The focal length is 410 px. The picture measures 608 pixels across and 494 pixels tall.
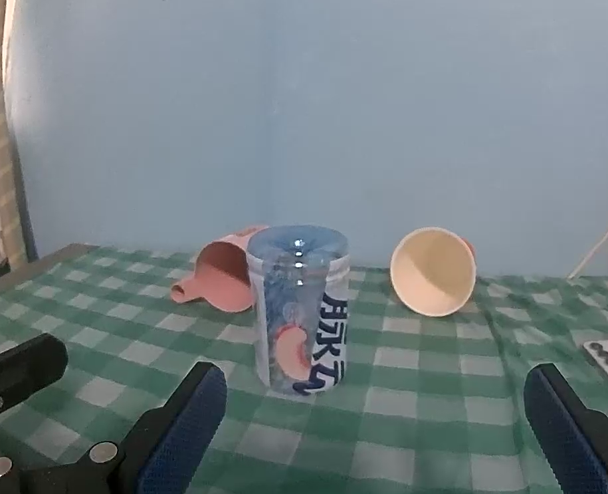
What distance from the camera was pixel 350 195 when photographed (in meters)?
0.514

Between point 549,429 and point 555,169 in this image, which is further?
point 555,169

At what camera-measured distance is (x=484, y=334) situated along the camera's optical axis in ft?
1.132

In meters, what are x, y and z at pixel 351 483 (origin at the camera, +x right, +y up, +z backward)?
(0.021, -0.126, -0.193)

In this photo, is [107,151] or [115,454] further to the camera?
[107,151]

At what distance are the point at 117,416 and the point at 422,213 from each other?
40.9cm

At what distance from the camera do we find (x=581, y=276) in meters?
0.458

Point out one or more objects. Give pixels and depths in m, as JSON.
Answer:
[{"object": "tabletop", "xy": [427, 487], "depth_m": 0.184}]

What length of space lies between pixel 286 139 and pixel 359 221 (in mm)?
142

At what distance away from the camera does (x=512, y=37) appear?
0.408 metres

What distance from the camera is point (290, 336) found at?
0.851 ft

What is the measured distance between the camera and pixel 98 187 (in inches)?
23.83

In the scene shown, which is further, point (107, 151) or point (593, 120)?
point (107, 151)

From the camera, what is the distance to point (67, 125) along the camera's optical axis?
592 millimetres

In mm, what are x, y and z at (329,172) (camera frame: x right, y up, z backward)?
(30, 94, -512)

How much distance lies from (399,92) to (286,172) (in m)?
0.175

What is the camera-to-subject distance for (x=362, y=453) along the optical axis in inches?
8.50

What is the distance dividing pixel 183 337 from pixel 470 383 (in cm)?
24.6
